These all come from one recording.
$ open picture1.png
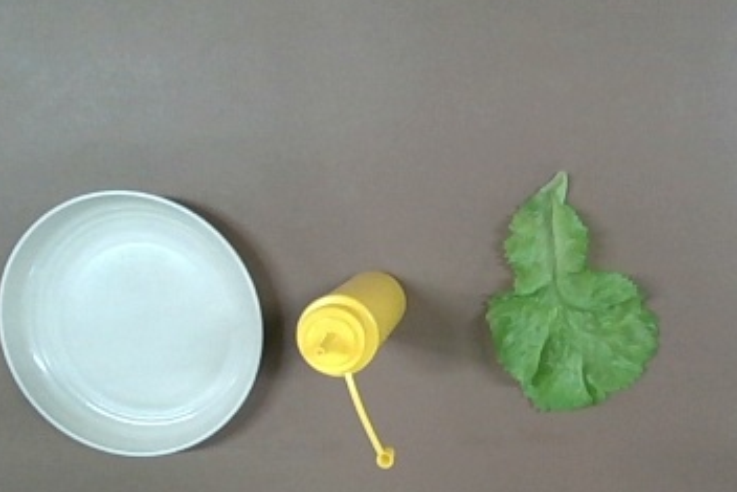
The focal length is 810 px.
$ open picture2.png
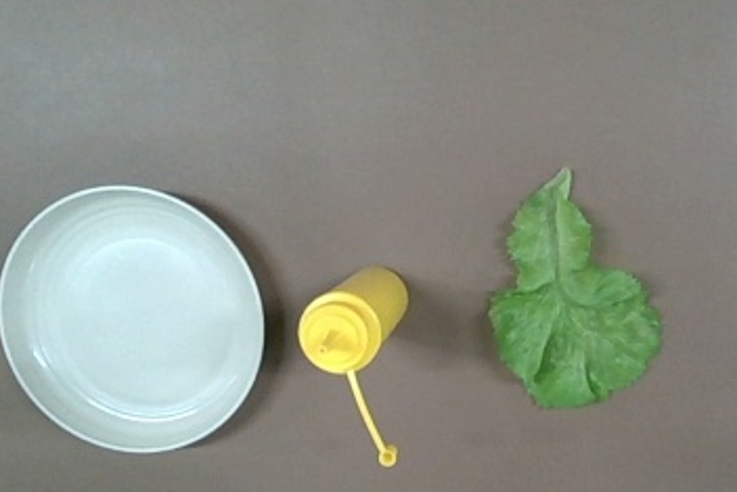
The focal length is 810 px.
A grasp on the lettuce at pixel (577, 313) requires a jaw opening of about 96 millimetres.
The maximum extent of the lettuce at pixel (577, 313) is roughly 142 millimetres.
